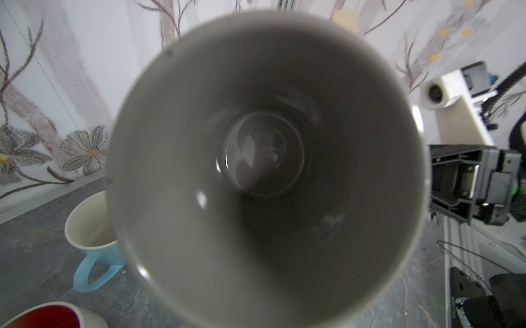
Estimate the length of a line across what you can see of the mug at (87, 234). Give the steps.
Real size: about 10.7 cm
Endpoints: (79, 204), (102, 285)
Apparent size = sqrt((102 - 79)^2 + (285 - 204)^2) = 84 px
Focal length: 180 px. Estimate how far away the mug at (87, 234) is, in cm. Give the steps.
Distance = focal length * real size / apparent size = 180 * 10.7 / 84 = 22.9 cm
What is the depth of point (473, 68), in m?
0.184
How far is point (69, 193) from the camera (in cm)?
35.5
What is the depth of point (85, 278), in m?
0.215
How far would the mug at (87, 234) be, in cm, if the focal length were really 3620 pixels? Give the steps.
Distance = focal length * real size / apparent size = 3620 * 10.7 / 84 = 461.1 cm
